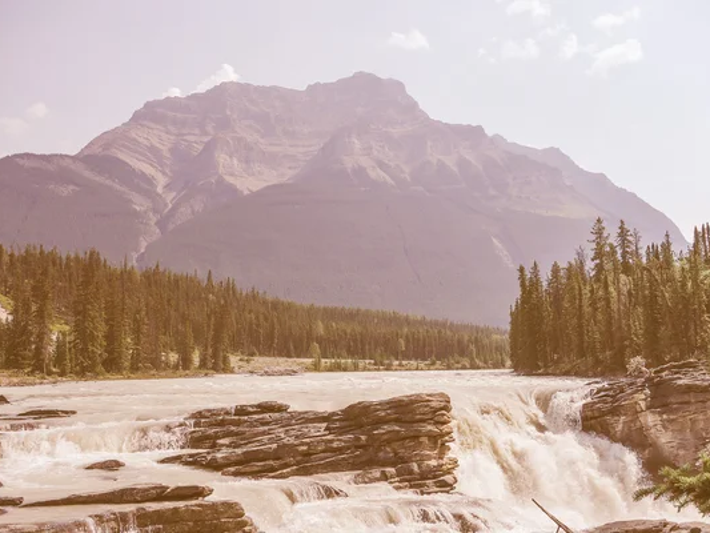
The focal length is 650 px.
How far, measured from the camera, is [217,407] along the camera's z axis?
45.3m

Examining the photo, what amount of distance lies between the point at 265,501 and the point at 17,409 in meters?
27.6

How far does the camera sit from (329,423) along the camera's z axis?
133 ft

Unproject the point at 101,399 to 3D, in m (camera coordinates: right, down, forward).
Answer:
(-22.50, 11.80, 58.45)

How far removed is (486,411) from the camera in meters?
51.3

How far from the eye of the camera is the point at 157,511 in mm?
25200

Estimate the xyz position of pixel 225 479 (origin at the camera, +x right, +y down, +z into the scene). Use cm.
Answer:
(-664, 1093, 3363)

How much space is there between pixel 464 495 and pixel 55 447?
2296 centimetres

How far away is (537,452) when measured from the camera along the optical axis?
47.4 m

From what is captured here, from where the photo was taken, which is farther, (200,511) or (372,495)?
(372,495)

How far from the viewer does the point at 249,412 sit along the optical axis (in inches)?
1681

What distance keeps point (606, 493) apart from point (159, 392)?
44786mm

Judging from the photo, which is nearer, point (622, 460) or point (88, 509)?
point (88, 509)

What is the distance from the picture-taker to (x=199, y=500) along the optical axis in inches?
1070

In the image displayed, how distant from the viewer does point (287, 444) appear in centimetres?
3748

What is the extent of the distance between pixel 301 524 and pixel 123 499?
7.54m

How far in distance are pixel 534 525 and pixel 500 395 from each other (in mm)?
24278

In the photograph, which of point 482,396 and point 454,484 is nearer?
point 454,484

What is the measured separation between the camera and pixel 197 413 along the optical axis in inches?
1653

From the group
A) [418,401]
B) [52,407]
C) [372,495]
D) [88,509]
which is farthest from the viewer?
[52,407]

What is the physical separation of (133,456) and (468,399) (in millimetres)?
26907

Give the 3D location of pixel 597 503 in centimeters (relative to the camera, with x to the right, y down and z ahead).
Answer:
(1661, 1620, 4421)

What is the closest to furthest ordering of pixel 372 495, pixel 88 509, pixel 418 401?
pixel 88 509, pixel 372 495, pixel 418 401
